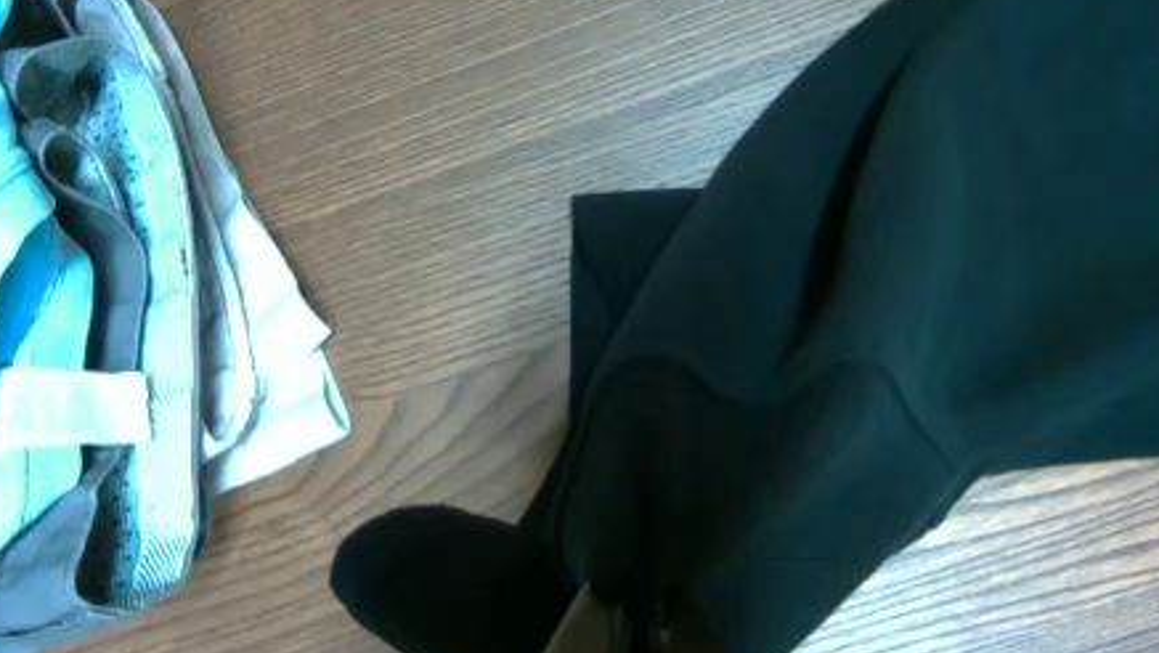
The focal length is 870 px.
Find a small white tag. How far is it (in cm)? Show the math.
Position in the image: (64, 407)
Opposite edges: (71, 372), (71, 444)
Apparent size = 444 - 372 = 72 px
Real size ~ 2.5 cm
Depth = focal length * real size / apparent size = 870 * 2.5 / 72 = 30.2 cm
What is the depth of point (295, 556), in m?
0.381
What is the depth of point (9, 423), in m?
0.283
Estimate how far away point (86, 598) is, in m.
0.311
